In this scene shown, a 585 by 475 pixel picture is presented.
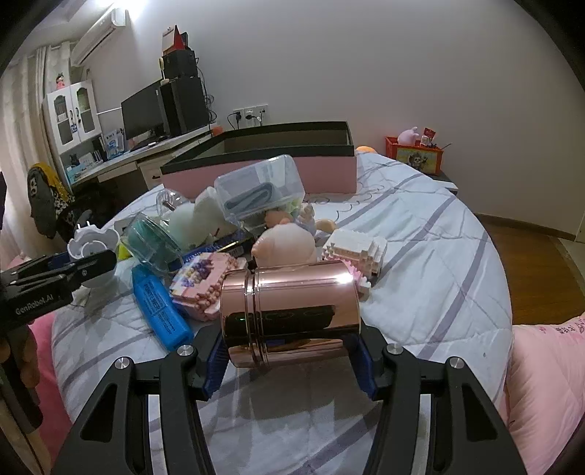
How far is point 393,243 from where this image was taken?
0.17 m

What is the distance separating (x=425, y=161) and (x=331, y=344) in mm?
1283

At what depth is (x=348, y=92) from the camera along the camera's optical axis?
1045 mm

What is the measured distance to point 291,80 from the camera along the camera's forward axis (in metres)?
1.06

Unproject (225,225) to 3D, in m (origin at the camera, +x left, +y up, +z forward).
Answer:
(0.054, 0.022, 0.192)

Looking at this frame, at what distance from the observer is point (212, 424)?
8.1 centimetres

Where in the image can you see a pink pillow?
(548,384)

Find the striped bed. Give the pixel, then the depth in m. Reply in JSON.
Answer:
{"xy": [431, 256], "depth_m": 0.152}

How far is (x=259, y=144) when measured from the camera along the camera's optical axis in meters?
0.44

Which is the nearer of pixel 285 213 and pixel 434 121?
pixel 285 213

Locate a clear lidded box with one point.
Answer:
(260, 194)

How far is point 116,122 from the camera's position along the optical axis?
1.41 m

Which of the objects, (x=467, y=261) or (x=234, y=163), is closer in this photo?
(x=467, y=261)

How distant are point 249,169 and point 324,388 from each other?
0.14 m

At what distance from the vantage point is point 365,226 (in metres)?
0.19

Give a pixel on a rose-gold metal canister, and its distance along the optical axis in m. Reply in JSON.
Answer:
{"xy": [289, 311], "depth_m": 0.082}

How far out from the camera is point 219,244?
0.18 m

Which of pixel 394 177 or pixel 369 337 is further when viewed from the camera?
pixel 394 177

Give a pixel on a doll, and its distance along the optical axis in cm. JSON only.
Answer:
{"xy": [285, 245], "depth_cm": 13.1}

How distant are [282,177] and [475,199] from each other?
1766 mm

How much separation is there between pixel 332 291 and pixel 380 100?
55.08 inches

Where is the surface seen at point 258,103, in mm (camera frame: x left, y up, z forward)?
(182, 931, 1196)
